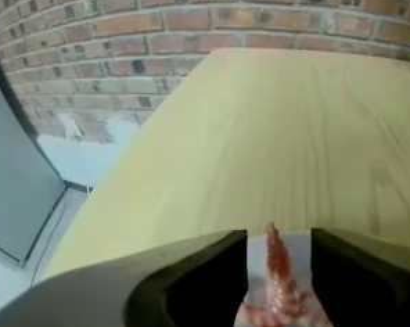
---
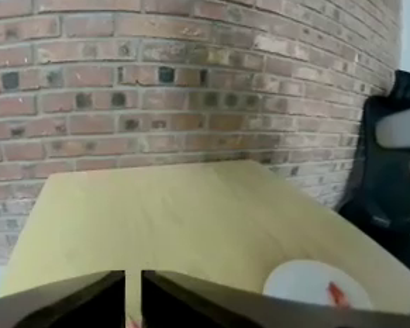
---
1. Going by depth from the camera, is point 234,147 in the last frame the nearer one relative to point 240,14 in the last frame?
no
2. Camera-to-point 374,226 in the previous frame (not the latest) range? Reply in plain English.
I'd estimate 12 cm.
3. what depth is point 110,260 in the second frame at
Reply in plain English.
25 cm, roughly.
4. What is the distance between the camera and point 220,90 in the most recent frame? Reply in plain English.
Around 59 cm.
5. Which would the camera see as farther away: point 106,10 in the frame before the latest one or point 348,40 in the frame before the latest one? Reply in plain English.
Point 106,10 in the frame before the latest one is deeper.
